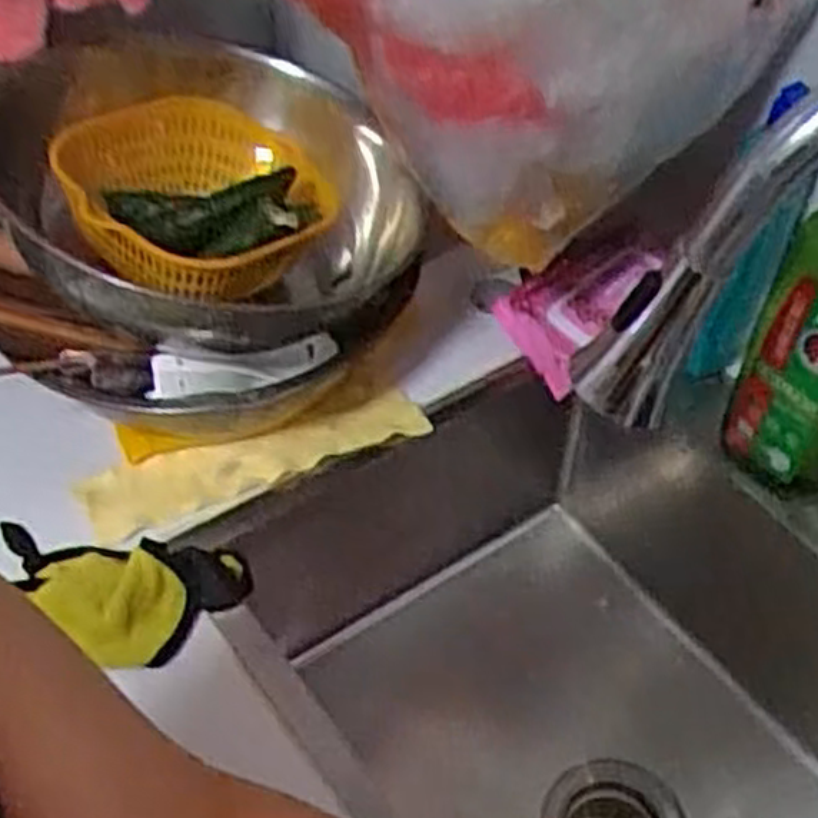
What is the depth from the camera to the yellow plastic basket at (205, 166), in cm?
79.1
